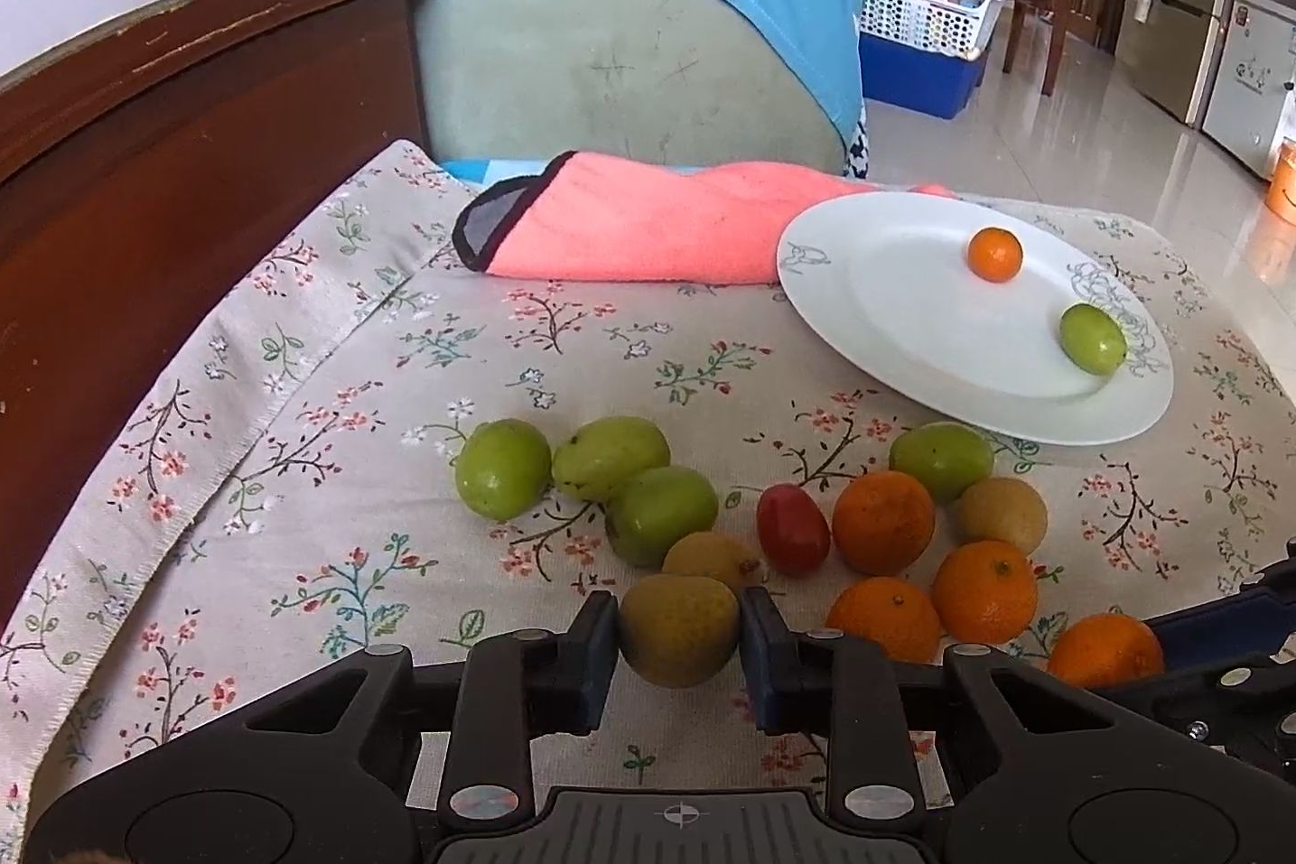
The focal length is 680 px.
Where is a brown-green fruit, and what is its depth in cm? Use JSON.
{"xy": [675, 624], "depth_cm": 13.6}
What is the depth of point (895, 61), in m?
1.548
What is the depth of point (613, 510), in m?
0.195
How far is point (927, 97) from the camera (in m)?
1.581
